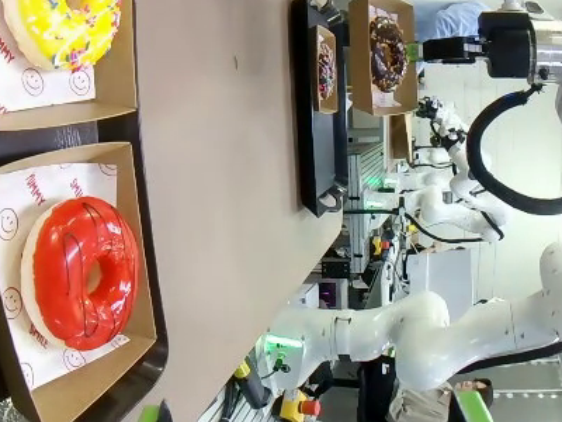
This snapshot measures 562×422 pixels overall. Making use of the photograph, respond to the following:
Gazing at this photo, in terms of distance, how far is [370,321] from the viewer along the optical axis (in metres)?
1.07

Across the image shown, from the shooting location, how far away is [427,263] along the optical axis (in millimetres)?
2788

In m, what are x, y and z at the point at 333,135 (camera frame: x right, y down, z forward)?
(0.105, -0.153, 1.020)

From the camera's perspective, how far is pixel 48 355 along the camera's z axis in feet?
0.92

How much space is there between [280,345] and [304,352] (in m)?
0.05

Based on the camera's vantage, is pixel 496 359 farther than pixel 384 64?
Yes

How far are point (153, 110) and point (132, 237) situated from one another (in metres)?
0.14

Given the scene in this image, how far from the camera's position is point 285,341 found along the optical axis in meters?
1.06

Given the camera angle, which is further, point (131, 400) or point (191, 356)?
point (191, 356)

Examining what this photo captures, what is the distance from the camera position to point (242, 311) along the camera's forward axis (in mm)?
615

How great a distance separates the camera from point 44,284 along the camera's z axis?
0.26 meters

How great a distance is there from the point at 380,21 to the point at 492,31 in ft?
0.47

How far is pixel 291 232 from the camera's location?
817 millimetres

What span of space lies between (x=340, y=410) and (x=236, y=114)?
13.609 feet

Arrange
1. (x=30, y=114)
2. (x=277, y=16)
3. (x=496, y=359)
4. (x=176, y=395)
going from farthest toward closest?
(x=496, y=359), (x=277, y=16), (x=176, y=395), (x=30, y=114)

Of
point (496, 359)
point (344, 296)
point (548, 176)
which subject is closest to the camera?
point (496, 359)

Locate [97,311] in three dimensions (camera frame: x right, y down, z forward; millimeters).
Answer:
(-111, 59, 289)

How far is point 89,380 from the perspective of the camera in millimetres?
295

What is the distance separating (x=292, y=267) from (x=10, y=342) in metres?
0.61

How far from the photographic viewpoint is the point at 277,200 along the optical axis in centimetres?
74.7

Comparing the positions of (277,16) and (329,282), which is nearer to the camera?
(277,16)

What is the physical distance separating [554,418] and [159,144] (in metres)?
4.89

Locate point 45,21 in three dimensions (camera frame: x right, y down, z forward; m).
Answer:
(-0.128, -0.102, 0.243)
